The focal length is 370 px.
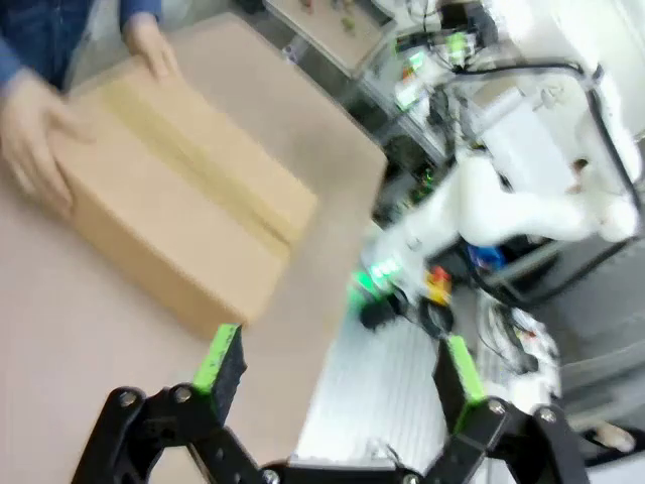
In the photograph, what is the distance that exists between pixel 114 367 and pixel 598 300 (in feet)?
10.89

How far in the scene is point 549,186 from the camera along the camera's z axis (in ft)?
5.53

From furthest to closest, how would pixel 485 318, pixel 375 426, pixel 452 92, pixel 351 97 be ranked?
pixel 452 92 > pixel 351 97 > pixel 485 318 > pixel 375 426

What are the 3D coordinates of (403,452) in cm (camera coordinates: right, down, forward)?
(18.6, 46.9, 73.4)

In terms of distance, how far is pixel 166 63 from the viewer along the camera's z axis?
0.47 metres

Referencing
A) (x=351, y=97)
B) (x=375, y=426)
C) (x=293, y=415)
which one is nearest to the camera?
(x=293, y=415)

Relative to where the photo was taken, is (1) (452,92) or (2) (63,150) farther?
(1) (452,92)

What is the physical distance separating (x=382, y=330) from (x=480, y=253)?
1.44 meters

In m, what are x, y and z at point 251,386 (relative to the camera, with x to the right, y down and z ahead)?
(-0.097, 0.190, 0.469)

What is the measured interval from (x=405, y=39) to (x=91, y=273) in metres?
0.54

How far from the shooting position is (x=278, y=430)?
45.8 centimetres

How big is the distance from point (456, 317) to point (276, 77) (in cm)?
88.2

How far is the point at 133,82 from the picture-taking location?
41.8 cm

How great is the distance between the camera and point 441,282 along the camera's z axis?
1.01 m

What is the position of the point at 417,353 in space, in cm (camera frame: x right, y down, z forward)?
(25.7, 28.7, 94.0)

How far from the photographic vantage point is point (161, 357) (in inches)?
16.20

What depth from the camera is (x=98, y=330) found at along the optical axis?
0.37 metres

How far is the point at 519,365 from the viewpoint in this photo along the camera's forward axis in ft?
3.38

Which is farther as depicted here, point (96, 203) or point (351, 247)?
point (351, 247)

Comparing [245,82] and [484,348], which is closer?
[245,82]

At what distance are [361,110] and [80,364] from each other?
196.1cm

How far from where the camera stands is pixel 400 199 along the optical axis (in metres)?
2.25

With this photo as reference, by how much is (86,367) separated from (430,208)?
29.59 inches
